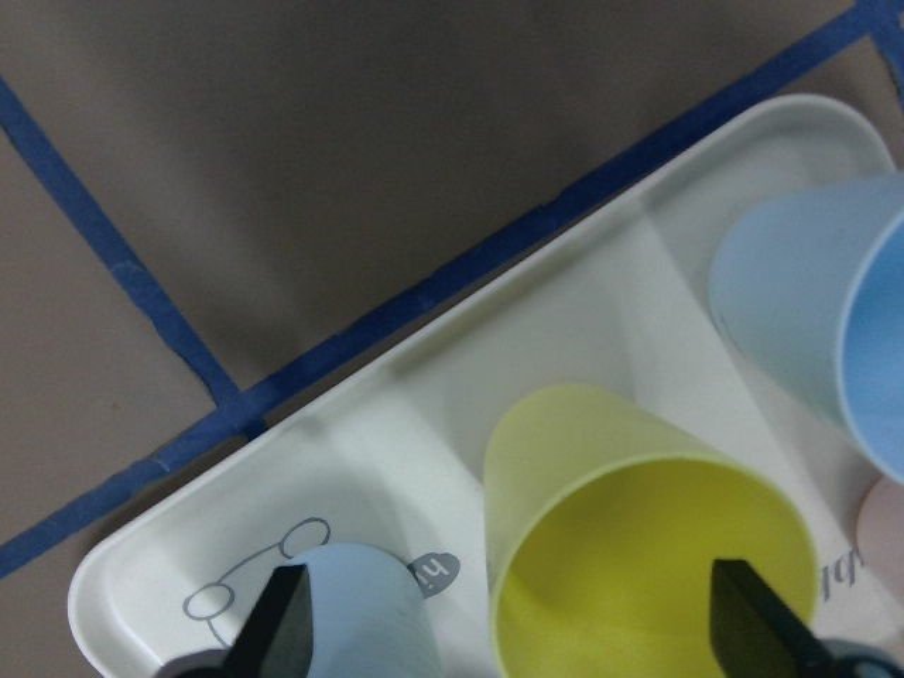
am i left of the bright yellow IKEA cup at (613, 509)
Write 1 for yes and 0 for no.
1

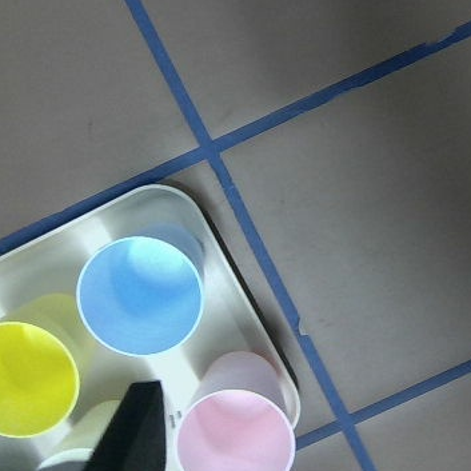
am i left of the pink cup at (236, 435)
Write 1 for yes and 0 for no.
0

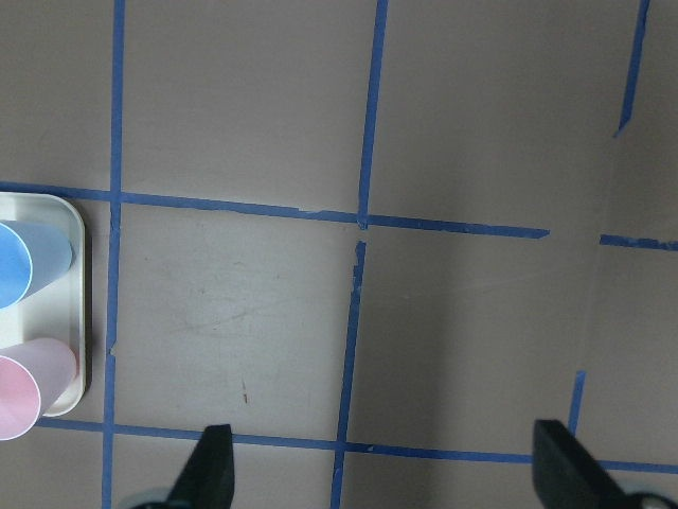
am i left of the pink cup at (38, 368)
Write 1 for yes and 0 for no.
0

